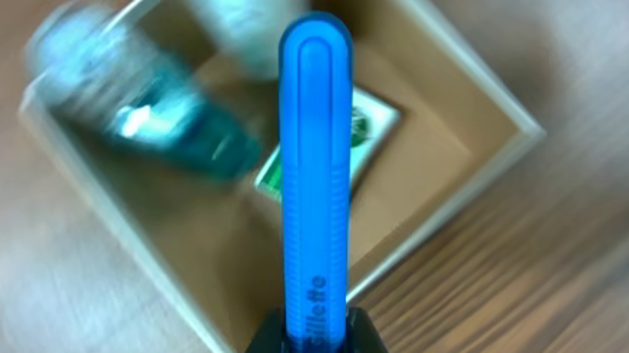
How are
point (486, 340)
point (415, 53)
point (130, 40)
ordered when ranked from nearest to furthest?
point (130, 40)
point (415, 53)
point (486, 340)

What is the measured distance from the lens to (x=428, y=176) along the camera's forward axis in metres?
0.318

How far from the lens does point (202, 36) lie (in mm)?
305

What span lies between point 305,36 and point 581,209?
0.309 meters

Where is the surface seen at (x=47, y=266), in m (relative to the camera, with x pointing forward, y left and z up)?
(0.330, 0.189, -0.064)

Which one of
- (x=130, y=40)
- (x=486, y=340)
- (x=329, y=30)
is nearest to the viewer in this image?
(x=329, y=30)

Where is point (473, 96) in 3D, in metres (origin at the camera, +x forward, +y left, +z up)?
(0.242, -0.084, 0.042)

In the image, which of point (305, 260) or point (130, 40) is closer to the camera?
point (305, 260)

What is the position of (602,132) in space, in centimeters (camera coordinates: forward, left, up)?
(31.4, -19.8, 3.0)

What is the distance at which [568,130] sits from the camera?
1.036ft

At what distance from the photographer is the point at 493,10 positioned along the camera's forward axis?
0.327m

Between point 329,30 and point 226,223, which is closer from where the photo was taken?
point 329,30

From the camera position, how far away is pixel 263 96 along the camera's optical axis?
331mm

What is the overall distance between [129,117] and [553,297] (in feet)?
0.925

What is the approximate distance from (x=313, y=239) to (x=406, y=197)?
0.253 meters

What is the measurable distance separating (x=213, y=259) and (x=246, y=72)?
133mm

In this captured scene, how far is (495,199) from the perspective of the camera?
1.033ft

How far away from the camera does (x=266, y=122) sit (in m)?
0.329

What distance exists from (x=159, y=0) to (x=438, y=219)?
0.184 m

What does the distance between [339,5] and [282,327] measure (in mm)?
279

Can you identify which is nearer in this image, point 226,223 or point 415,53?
point 415,53

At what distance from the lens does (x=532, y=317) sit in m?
0.306

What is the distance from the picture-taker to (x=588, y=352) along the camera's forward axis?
0.301 meters
